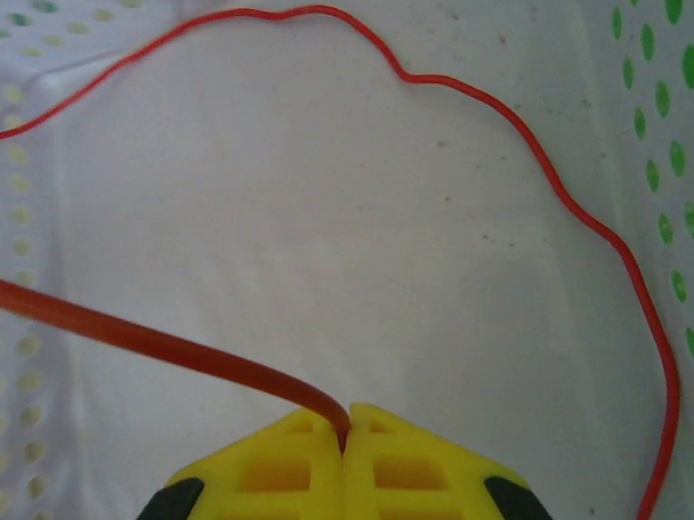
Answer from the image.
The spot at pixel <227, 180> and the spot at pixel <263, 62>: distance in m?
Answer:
About 0.050 metres
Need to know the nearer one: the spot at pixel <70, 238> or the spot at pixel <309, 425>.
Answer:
The spot at pixel <309, 425>
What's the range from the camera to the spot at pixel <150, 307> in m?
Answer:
About 0.191 metres
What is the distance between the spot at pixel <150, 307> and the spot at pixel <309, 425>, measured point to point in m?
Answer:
About 0.136 metres
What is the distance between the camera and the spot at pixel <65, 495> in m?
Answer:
About 0.193 metres
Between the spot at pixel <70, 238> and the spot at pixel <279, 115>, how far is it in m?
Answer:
About 0.120 metres
